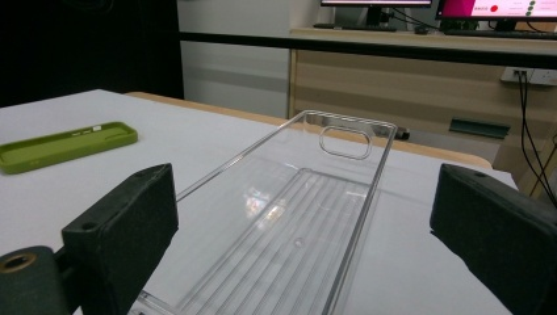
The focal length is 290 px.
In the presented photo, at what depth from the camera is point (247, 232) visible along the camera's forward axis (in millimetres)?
238

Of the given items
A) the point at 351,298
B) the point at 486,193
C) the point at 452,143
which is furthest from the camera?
the point at 452,143

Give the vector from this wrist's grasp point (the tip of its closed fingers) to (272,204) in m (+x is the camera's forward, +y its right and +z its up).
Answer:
(0.164, -0.014, -0.039)

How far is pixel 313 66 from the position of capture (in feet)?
4.874

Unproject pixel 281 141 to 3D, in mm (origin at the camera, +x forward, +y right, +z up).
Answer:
(277, 4, 15)

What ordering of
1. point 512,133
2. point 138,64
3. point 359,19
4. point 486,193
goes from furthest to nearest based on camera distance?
point 359,19, point 138,64, point 512,133, point 486,193

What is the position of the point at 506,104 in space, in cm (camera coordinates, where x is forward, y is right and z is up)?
(116.2, 93.8, 21.6)

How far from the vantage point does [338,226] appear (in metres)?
0.250

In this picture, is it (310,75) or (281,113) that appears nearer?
(310,75)

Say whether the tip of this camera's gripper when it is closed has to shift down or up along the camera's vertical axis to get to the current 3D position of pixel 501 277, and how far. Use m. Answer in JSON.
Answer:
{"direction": "down", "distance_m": 0.024}

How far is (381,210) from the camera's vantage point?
274 mm

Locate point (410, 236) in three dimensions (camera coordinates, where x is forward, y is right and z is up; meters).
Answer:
(0.240, 0.112, -0.068)

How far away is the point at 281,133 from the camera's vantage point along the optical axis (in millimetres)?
272

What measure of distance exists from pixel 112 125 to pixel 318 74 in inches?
47.66

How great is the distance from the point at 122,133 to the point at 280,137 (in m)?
0.281

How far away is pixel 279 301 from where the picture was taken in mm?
180

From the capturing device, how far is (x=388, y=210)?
0.274 meters

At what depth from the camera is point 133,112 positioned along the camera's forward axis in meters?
0.535

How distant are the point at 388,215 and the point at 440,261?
0.060 meters

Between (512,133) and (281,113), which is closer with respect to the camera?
(512,133)

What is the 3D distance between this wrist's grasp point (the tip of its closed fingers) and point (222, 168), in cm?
9.4

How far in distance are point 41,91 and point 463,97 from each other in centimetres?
178.1

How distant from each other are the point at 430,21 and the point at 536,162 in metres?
0.922

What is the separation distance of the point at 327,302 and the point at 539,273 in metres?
0.064

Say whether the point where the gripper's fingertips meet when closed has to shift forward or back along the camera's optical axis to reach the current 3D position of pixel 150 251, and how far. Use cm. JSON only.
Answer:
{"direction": "back", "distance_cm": 3.5}

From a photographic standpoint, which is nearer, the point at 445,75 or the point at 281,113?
the point at 445,75

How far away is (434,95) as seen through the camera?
4.176ft
